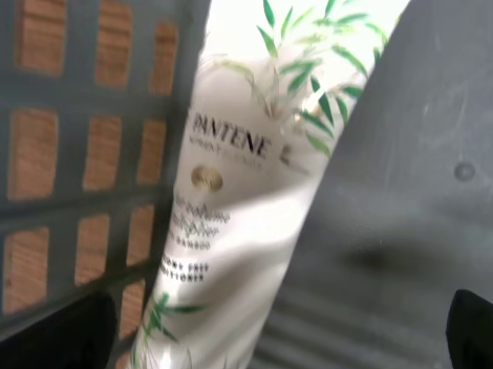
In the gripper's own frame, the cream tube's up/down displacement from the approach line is 6.3 centimetres up.
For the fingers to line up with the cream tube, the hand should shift 0.6 centimetres right.
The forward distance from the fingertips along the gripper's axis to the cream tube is 4.9 centimetres.
